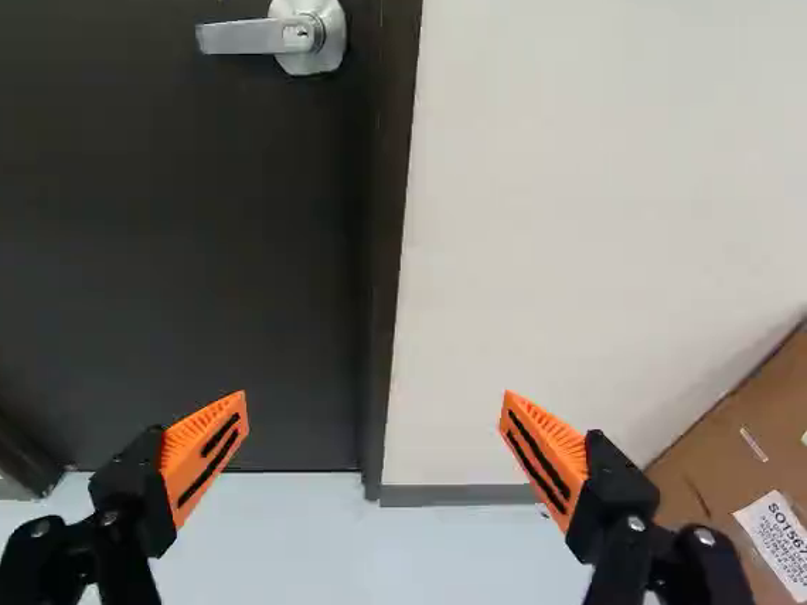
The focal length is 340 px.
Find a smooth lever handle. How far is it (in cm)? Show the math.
Pixel: (305, 27)
Edge pixels: (196, 27), (346, 27)
Apparent size = 346 − 196 = 150 px
Actual size ≈ 14.7 cm
Distance from the camera = focal length × actual size / apparent size = 340 × 14.7 / 150 = 33.3 cm
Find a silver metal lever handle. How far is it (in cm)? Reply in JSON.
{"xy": [273, 34], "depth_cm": 30.9}
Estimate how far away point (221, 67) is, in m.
0.378
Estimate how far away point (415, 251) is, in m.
0.462
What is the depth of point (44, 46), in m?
0.361
